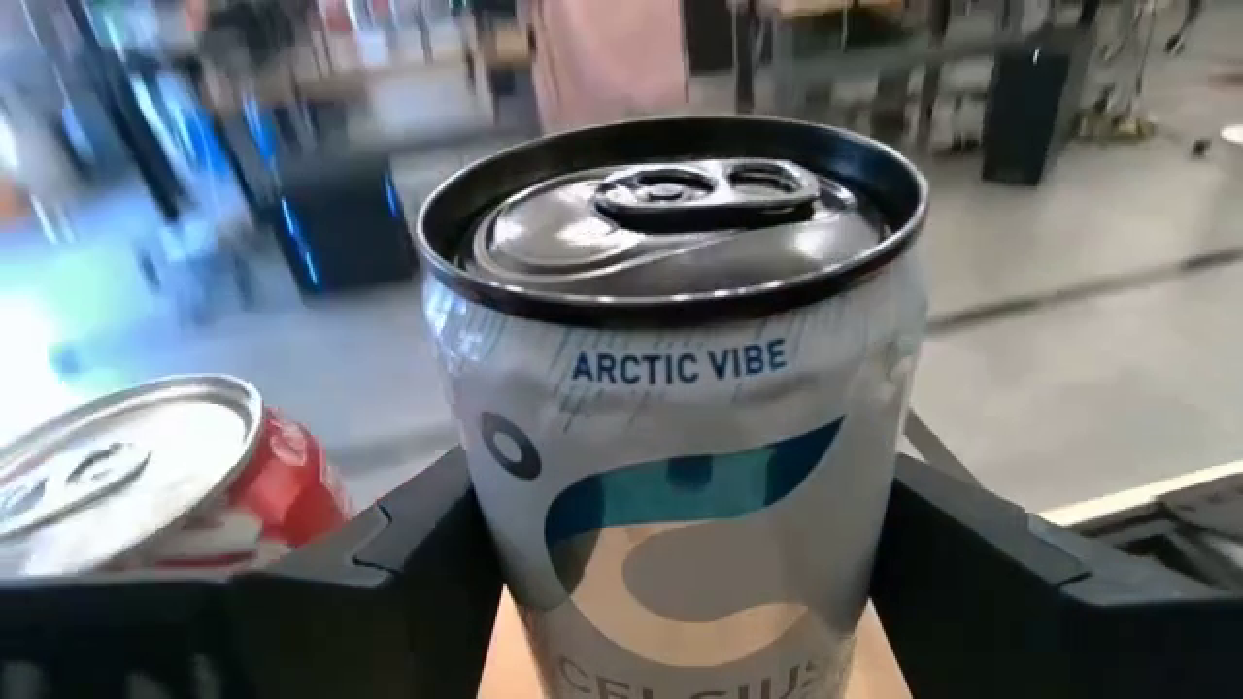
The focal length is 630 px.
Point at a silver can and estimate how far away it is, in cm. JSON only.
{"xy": [669, 389], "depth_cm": 5.9}
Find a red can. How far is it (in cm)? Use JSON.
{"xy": [158, 494], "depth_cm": 10.7}
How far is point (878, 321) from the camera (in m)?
0.062
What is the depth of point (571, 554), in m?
0.072
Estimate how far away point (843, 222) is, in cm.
7.3
